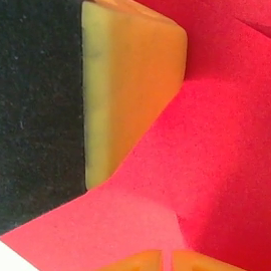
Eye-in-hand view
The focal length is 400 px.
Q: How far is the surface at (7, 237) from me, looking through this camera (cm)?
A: 16.3
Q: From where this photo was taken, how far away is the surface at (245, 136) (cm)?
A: 9.4
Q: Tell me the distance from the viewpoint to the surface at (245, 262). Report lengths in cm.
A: 10.3
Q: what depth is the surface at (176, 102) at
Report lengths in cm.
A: 10.3
